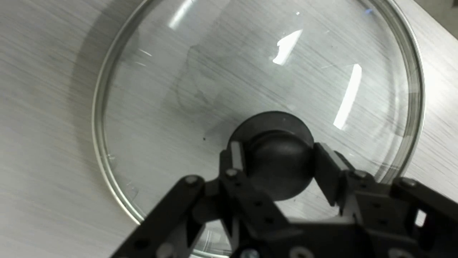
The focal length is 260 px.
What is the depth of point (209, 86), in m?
0.204
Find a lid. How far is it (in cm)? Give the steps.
Pixel: (215, 62)
Edges: (93, 118), (420, 66)
Size in the image = √((420 − 93)² + (118 − 66)²) = 331 px
True size ≈ 25.7 cm
Distance from the camera = focal length × true size / size in the image = 260 × 25.7 / 331 = 20.2 cm
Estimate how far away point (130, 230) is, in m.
0.244
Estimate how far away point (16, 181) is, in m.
0.218
